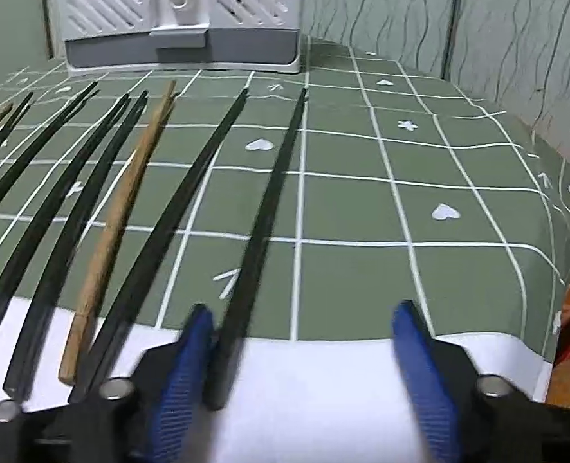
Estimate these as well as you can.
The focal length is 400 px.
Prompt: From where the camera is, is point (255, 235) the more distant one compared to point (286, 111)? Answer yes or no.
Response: No.

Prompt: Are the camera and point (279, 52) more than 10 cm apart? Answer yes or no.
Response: Yes.

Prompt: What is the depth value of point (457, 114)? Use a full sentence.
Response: Along the camera's viewing axis, point (457, 114) is 28.2 cm out.

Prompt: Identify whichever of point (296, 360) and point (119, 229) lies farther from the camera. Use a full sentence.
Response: When point (296, 360) and point (119, 229) are compared by camera distance, the farther is point (119, 229).

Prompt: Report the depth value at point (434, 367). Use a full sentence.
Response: The distance between the camera and point (434, 367) comes out to 8.8 cm.

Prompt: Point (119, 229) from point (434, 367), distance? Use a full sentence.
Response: Taking depth into account, point (119, 229) and point (434, 367) are 13.9 cm apart.

